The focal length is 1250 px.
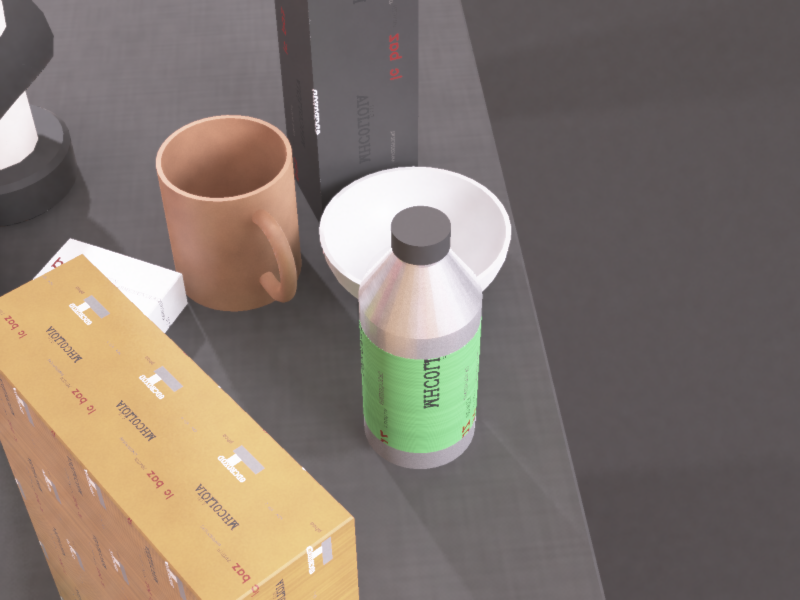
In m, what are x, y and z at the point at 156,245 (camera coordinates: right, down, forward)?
(-0.164, -0.037, 0.839)

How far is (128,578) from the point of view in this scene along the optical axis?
478 mm

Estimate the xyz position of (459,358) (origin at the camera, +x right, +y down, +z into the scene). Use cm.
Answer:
(3.1, 3.1, 65.1)

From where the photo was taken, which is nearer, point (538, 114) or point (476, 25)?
point (538, 114)

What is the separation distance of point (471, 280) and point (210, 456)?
236 millimetres

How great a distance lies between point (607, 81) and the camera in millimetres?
2023

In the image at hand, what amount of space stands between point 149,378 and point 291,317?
323 millimetres

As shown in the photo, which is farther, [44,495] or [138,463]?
[44,495]

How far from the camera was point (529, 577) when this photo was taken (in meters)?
0.658

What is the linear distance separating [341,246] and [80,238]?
0.600 feet

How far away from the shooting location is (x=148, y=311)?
757 mm

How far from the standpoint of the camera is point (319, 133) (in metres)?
0.787

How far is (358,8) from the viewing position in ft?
2.411

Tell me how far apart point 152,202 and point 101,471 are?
17.85 inches

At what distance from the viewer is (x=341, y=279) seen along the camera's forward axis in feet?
2.493

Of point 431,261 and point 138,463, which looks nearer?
point 138,463

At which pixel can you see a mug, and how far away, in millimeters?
(235, 227), 745 millimeters

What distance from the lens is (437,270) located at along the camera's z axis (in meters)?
0.623
